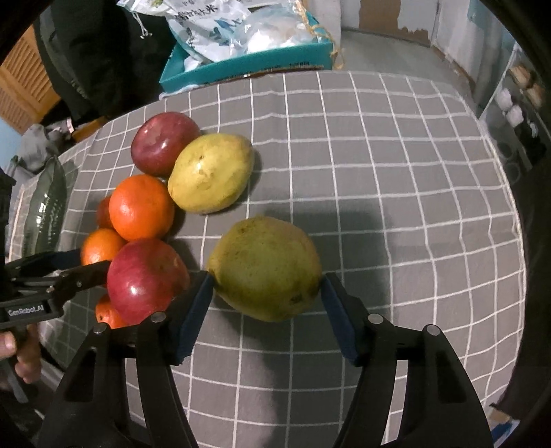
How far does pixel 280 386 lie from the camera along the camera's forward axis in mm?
127

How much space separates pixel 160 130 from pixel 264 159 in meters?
0.104

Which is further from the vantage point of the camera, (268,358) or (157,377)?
(268,358)

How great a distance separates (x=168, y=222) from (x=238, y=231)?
0.312 ft

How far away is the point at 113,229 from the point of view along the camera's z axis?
0.563ft

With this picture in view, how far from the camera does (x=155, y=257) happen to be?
0.137m

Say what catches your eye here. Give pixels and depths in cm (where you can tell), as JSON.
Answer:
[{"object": "slatted wooden door", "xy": [21, 90]}, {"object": "white grid", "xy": [396, 179], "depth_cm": 16.9}]

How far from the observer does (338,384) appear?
12.1cm

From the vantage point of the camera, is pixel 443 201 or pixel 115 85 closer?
pixel 443 201

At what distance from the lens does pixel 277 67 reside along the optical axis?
318mm

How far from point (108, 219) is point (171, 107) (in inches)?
6.52

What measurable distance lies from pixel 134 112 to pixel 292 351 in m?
0.363

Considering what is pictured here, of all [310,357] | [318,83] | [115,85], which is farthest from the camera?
[115,85]

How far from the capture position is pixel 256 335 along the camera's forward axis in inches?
5.94

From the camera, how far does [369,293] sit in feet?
0.474

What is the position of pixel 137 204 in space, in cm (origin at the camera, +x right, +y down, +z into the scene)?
(-10.6, -1.5, 15.2)

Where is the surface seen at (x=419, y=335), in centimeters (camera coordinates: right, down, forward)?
(6.3, 4.6, 6.1)

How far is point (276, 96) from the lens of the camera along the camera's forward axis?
0.208 metres
